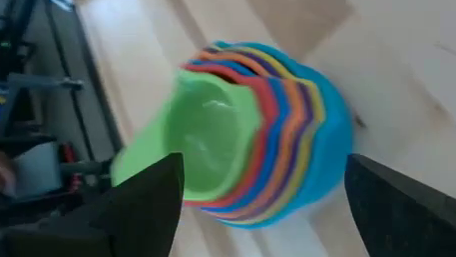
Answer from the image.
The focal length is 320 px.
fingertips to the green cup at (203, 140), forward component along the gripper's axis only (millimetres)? Approximately 38mm
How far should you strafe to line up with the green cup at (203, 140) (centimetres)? 2.6cm left
